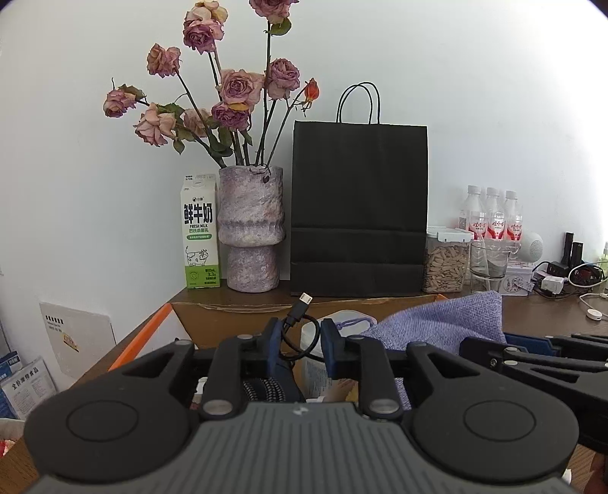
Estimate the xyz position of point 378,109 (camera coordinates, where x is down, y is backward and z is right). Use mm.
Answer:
(-323, -559, 170)

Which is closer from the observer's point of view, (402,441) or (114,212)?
(402,441)

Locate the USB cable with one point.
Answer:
[294, 334]

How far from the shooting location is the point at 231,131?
1.457ft

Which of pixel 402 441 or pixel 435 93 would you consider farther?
pixel 435 93

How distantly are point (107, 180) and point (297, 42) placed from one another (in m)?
0.614

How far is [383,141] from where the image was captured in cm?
48.4

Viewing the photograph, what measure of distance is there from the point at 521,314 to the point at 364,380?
0.517 metres

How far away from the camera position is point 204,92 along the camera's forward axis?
1.881ft

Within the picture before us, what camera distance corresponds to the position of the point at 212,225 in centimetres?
55.0

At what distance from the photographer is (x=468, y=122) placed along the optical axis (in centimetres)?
55.2

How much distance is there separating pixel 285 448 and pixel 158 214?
0.709 meters

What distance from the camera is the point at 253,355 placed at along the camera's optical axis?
0.095 meters

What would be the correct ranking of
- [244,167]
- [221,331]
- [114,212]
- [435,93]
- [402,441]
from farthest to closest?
1. [114,212]
2. [435,93]
3. [244,167]
4. [221,331]
5. [402,441]

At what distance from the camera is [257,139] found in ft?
1.668

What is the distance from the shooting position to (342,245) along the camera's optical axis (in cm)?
52.1

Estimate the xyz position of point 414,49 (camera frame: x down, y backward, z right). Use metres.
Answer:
(-0.503, -0.522, 0.275)

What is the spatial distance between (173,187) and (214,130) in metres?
0.200
